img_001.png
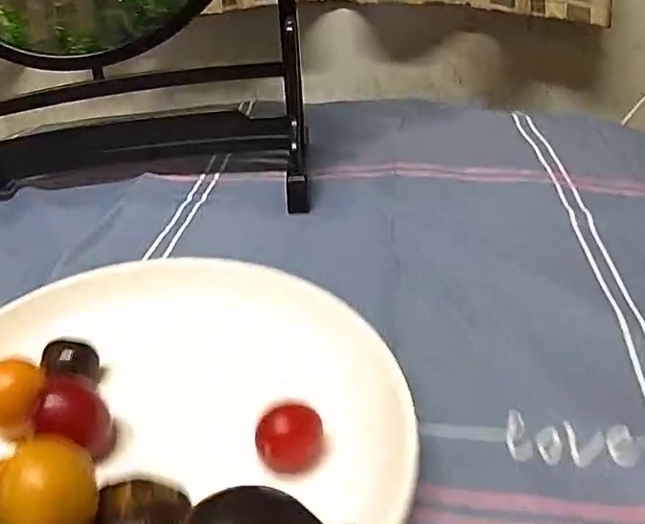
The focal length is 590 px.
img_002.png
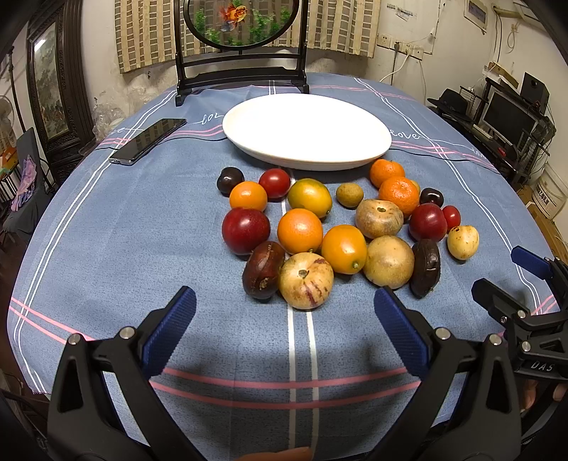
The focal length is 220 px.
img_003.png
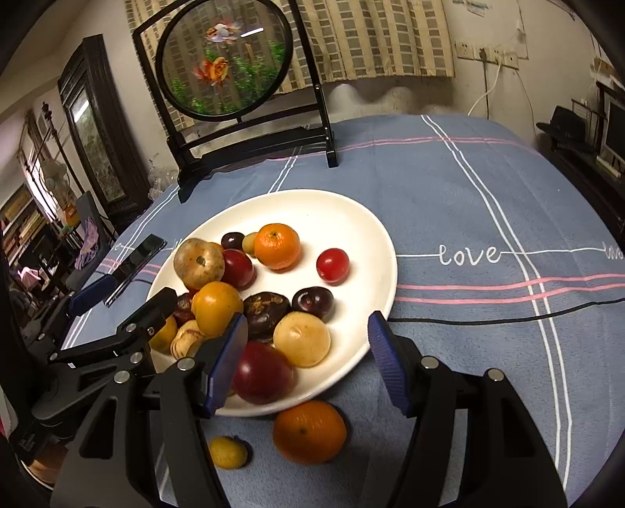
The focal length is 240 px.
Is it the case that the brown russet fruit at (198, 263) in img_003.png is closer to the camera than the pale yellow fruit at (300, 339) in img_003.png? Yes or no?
No
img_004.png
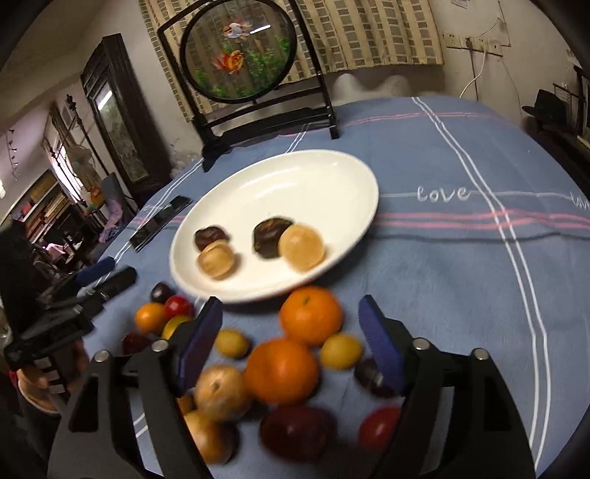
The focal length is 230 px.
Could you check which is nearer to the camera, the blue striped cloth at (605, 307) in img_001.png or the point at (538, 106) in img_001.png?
The blue striped cloth at (605, 307) in img_001.png
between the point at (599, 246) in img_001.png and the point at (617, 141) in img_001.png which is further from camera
The point at (617, 141) in img_001.png
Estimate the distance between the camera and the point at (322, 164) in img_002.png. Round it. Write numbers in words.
Twenty-two centimetres
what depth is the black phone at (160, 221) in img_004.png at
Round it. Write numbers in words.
Forty centimetres
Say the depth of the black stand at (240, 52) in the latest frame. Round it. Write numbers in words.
Thirty-eight centimetres
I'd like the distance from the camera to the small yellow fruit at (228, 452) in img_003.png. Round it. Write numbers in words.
Eleven centimetres
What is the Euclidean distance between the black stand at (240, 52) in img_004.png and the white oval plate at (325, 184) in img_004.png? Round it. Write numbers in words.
Forty-one centimetres
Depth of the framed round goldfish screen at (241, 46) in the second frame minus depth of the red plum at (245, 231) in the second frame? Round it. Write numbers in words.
Twenty-seven centimetres
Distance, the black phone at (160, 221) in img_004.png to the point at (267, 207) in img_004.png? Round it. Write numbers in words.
Twenty-five centimetres
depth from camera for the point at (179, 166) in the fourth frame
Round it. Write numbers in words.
One hundred thirty-eight centimetres
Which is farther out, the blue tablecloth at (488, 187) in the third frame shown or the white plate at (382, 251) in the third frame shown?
The blue tablecloth
